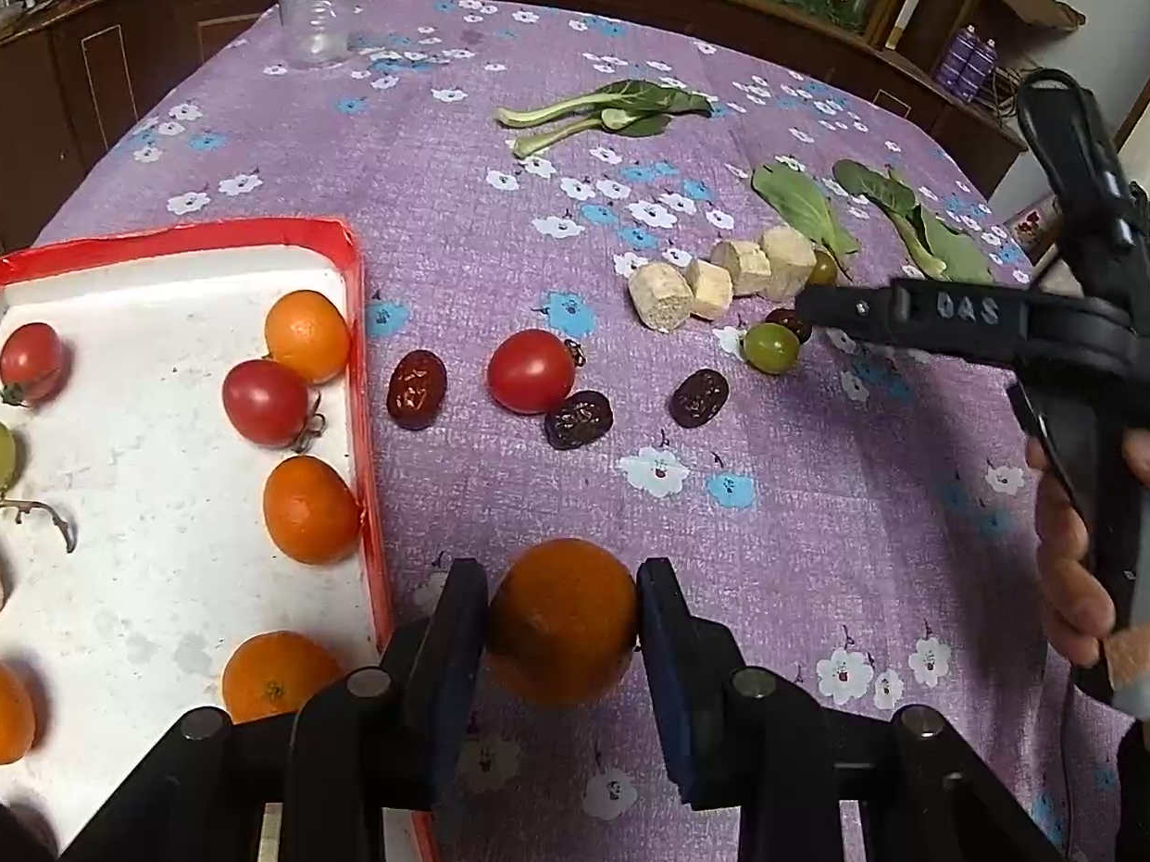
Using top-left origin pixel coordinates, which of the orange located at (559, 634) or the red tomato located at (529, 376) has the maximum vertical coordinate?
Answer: the orange
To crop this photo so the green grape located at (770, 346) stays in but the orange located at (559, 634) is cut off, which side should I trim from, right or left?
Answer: left
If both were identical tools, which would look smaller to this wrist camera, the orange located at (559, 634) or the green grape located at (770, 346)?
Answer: the green grape
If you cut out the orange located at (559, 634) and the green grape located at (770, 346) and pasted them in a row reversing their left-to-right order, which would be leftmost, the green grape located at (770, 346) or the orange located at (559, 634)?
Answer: the green grape
